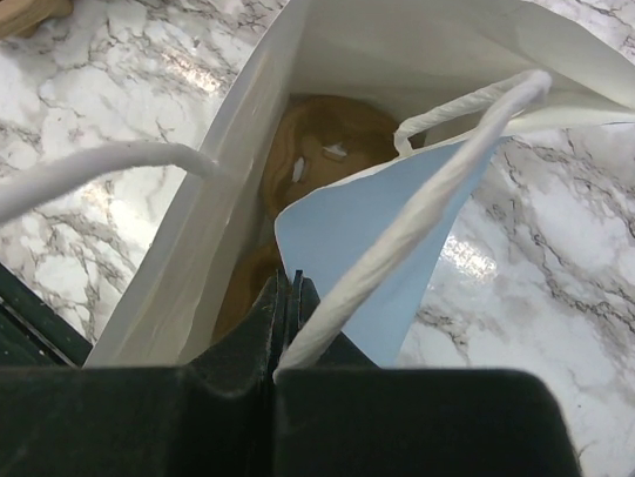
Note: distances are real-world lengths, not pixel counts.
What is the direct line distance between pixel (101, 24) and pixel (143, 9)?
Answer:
about 1.7 inches
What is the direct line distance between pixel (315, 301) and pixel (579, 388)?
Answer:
about 12.8 inches
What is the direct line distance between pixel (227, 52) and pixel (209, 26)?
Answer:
about 1.2 inches
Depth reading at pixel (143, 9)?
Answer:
about 16.4 inches
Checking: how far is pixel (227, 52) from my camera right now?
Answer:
about 15.9 inches
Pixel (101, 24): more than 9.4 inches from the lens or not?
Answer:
yes
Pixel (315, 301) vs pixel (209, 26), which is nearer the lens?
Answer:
pixel (315, 301)
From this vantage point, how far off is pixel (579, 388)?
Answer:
about 14.1 inches
